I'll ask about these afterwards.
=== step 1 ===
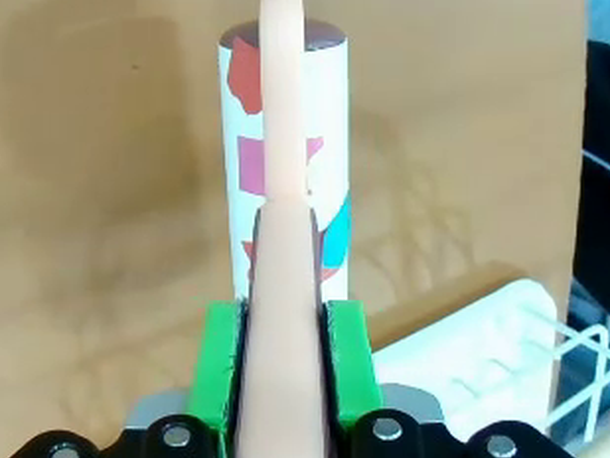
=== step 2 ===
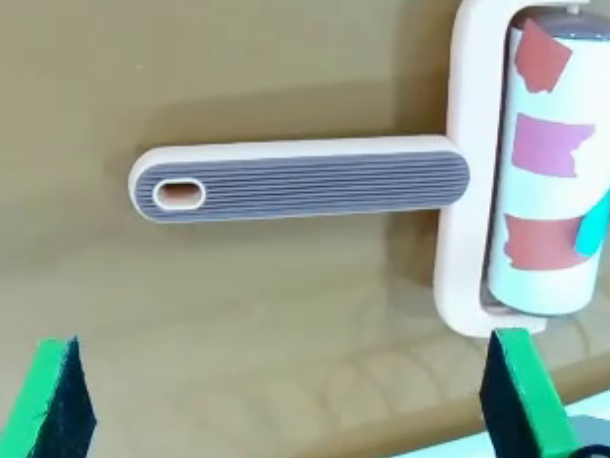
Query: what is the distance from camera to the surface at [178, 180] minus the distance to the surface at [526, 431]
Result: 114 millimetres
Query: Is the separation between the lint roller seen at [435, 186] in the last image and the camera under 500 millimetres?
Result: yes
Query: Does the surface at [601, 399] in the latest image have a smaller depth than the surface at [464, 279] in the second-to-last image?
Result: yes
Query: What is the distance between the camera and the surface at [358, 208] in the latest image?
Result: 236 millimetres
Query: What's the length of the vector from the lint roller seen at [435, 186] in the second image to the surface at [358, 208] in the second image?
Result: 27 millimetres
